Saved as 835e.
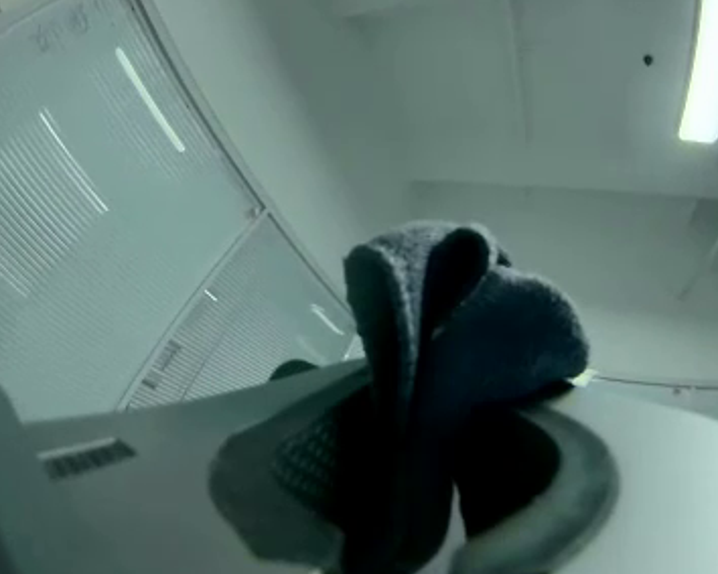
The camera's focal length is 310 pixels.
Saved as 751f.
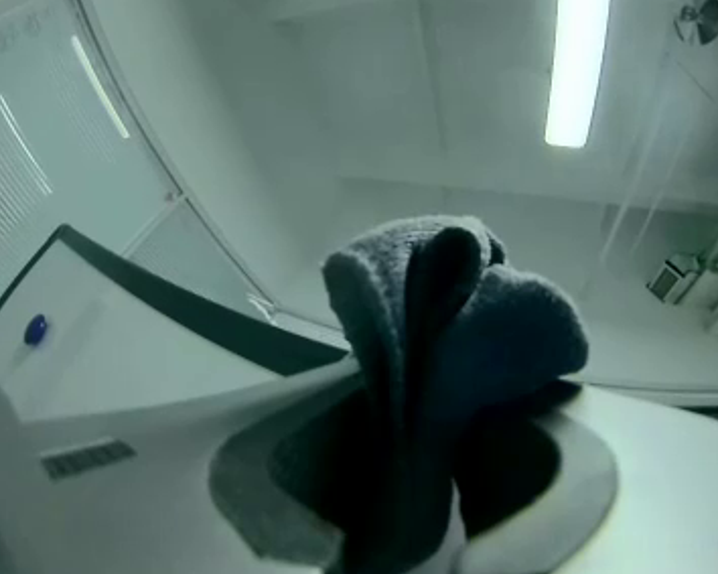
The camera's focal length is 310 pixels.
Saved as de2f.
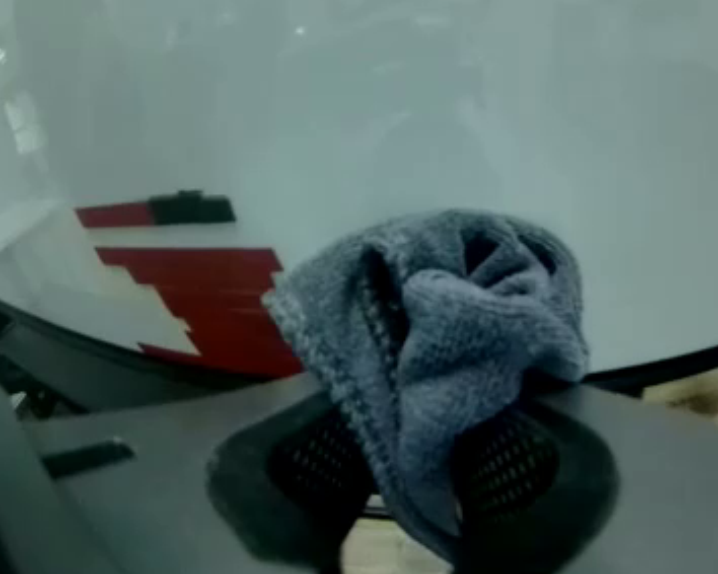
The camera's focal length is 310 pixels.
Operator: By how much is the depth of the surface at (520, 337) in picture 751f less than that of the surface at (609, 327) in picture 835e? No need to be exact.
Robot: 1.5 m
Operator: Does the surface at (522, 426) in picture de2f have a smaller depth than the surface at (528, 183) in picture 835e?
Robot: yes
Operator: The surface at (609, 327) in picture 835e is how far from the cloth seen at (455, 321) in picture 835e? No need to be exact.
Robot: 2.2 m
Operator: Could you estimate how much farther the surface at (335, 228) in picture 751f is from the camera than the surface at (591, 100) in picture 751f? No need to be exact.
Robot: 2.1 m
